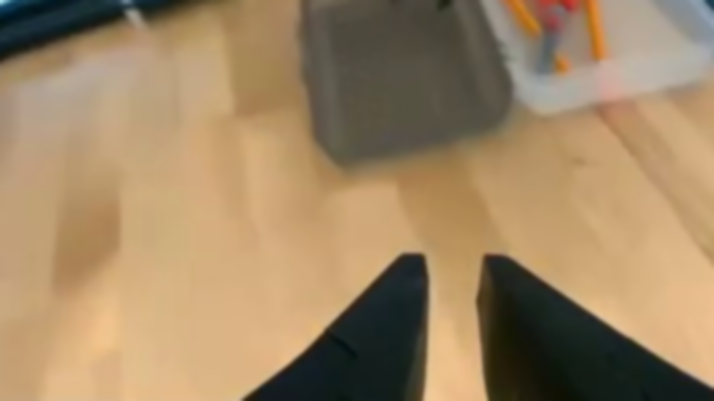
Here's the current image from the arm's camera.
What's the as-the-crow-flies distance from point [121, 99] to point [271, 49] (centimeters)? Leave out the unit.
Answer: 13.3
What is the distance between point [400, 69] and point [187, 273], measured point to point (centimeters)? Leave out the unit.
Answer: 21.1
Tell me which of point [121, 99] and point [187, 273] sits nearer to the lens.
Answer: point [187, 273]
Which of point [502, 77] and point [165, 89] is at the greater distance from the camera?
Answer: point [165, 89]
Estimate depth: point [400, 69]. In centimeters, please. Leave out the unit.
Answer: 48.4
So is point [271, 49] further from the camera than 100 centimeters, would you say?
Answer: No
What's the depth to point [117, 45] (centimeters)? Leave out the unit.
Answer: 60.5
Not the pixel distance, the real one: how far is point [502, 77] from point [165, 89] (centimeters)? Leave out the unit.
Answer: 27.9
